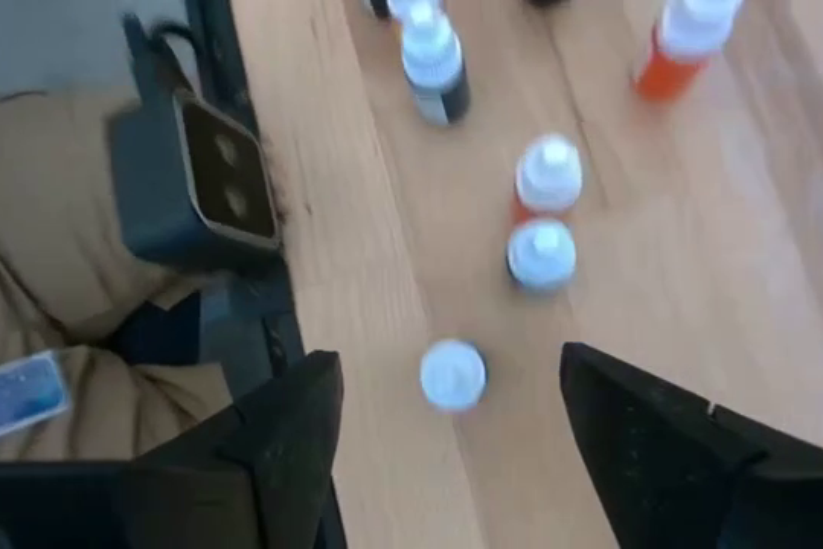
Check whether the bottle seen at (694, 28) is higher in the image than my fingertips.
Yes.
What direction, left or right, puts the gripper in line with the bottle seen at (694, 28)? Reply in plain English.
From the hand's current position, the bottle seen at (694, 28) is to the right.
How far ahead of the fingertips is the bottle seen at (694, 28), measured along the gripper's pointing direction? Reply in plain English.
The approach-axis offset between the TCP and the bottle seen at (694, 28) is 1.9 inches.
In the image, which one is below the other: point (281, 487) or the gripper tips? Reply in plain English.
In the image, point (281, 487) is below the gripper tips.
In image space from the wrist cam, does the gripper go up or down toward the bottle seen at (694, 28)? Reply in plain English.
In the gripper's camera frame, the direction toward the bottle seen at (694, 28) is up.
